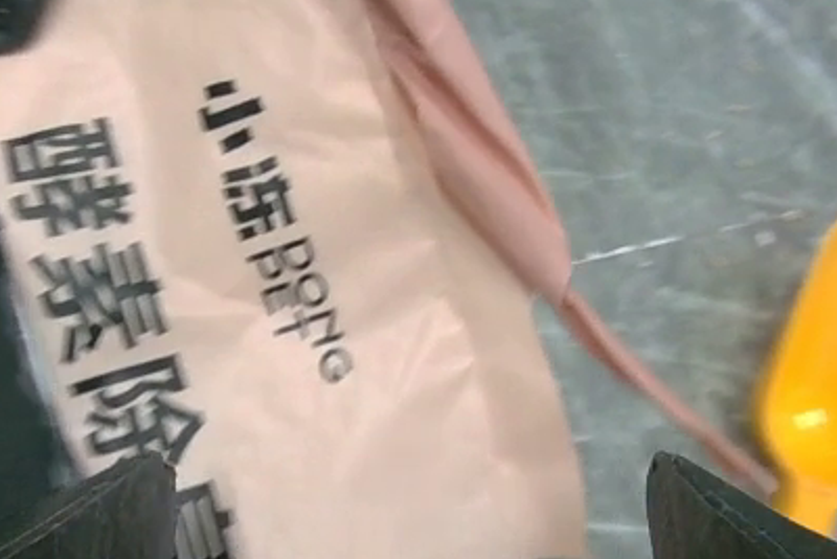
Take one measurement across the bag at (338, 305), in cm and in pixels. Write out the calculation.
True size ≈ 11.7 cm
Edge pixels: (75, 463), (540, 184)
Size in the image = √((540 − 75)² + (463 − 184)²) = 542 px
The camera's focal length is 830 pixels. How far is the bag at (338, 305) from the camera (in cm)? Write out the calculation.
Distance = focal length × true size ÷ size in the image = 830 × 11.7 ÷ 542 = 17.9 cm
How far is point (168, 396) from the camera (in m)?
0.176
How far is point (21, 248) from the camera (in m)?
0.169
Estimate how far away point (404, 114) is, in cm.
18.1
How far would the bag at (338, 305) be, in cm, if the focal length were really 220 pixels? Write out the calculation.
Distance = focal length × true size ÷ size in the image = 220 × 11.7 ÷ 542 = 4.7 cm
